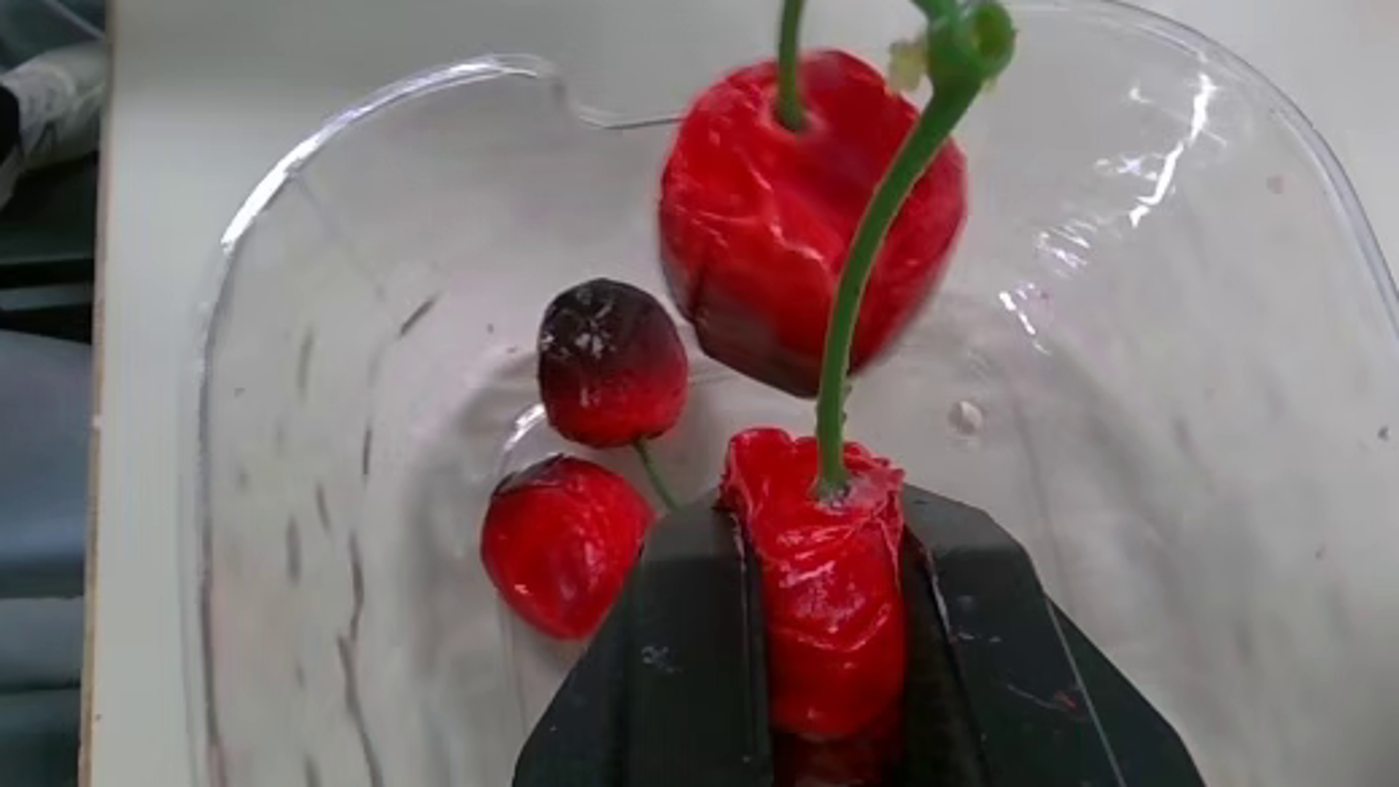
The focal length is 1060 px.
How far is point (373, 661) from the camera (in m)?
0.193
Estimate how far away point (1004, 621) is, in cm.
7.0
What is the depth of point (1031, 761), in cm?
6.1
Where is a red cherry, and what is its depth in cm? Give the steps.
Pixel: (562, 526)
Edge pixels: (520, 614), (595, 465)
Apparent size = √((595 − 520)² + (614 − 465)²) = 167 px
Real size ≈ 2.9 cm
Distance = focal length × real size ÷ apparent size = 1060 × 2.9 ÷ 167 = 18.4 cm
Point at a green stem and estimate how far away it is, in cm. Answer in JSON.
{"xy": [640, 446], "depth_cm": 20.1}
